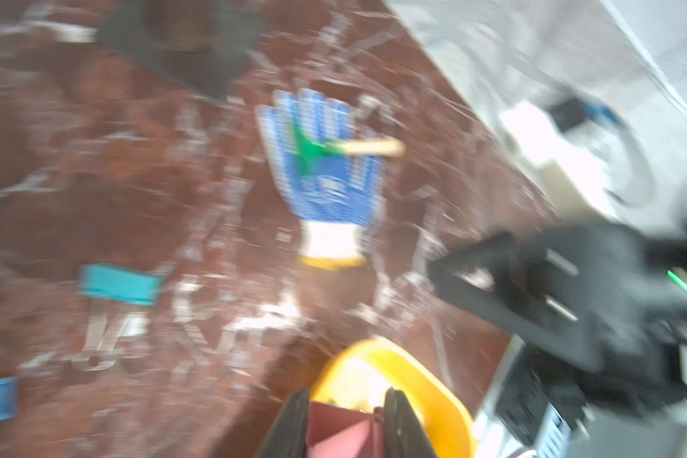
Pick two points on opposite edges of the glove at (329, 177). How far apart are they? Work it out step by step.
Actual size ≈ 23.0 cm
Edges: (300, 91), (359, 265)
Size in the image = √((359 − 300)² + (265 − 91)²) = 184 px
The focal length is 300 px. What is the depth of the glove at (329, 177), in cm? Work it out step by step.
Distance = focal length × actual size / size in the image = 300 × 23.0 / 184 = 37.5 cm
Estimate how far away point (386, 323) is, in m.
0.355
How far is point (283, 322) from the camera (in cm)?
31.2
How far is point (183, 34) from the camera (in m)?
0.327
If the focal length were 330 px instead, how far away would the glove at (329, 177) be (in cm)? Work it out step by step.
Distance = focal length × actual size / size in the image = 330 × 23.0 / 184 = 41.2 cm
